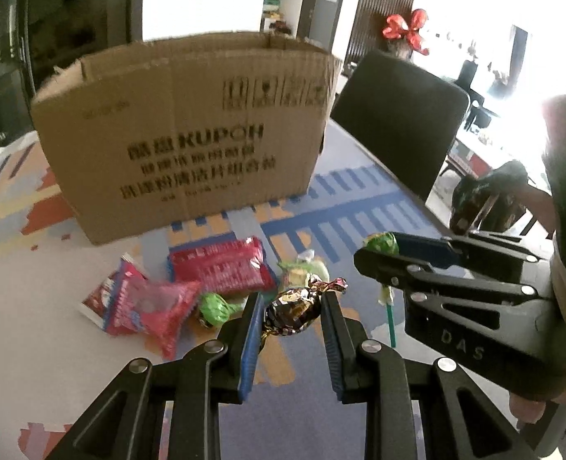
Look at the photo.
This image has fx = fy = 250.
Estimate, in the real 3D scene, the distance from the foil-wrapped candy at (293, 312) to the open cardboard box at (187, 136). In centimeters, please. Number only.
13.6
In the actual world, the spot at pixel (338, 206) is how far from the spot at pixel (301, 62), in centimeters? Number only.
15.7
From where this photo was taken, how far away is the spot at pixel (375, 323), in centimeters? Number only.
18.3
I want to know how far the open cardboard box at (187, 136) is from the camera. In centimeters, please. Number only.
16.2
